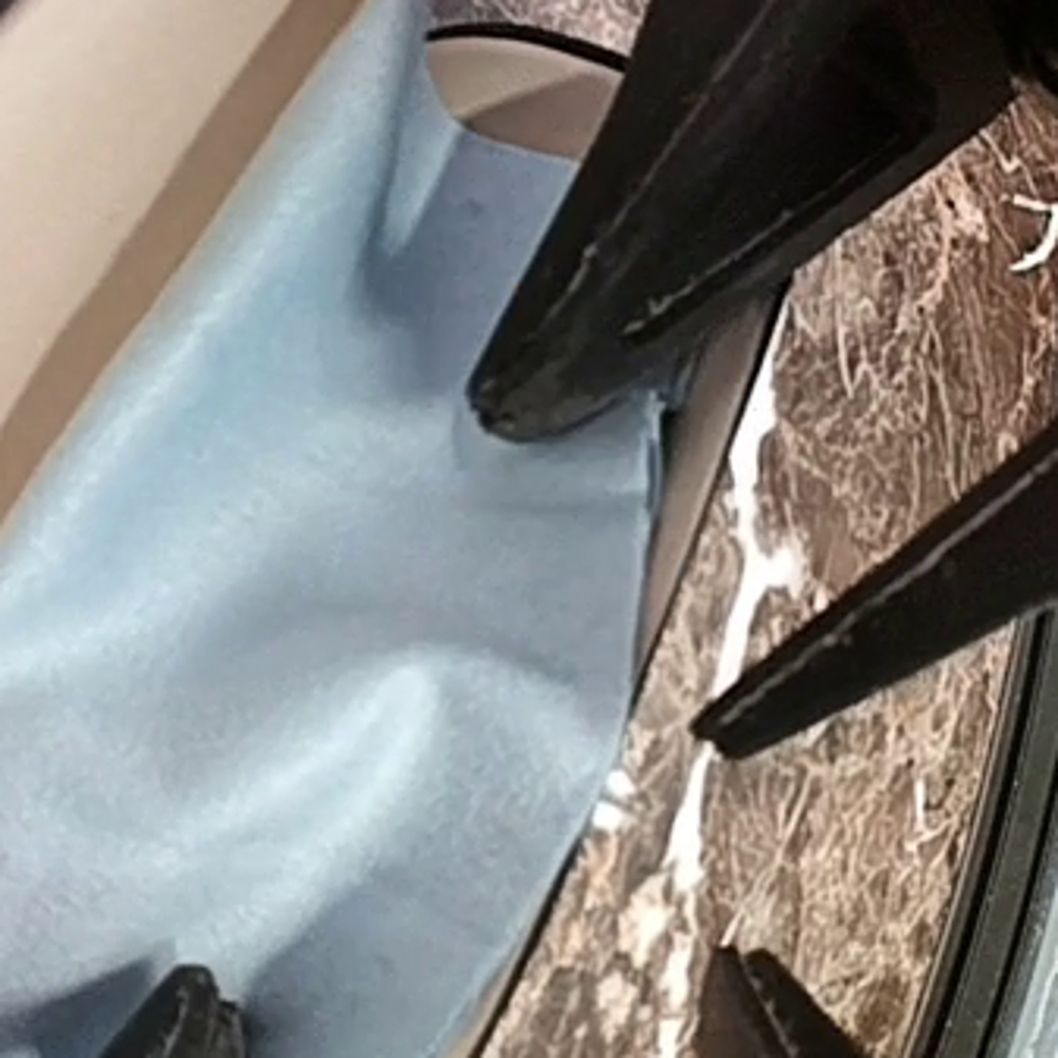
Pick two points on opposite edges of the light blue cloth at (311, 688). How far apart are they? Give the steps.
Real size ≈ 5.9 cm
Opposite edges: (24, 502), (567, 854)
Size in the image = √((567 - 24)² + (854 - 502)²) = 647 px
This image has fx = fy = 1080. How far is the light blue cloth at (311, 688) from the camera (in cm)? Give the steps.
Depth = focal length · real size / size in the image = 1080 · 5.9 / 647 = 9.8 cm
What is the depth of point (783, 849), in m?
0.17
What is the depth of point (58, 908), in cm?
8.4
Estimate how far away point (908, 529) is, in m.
0.21
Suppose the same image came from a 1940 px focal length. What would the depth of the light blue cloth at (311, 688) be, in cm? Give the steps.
Depth = focal length · real size / size in the image = 1940 · 5.9 / 647 = 17.7 cm
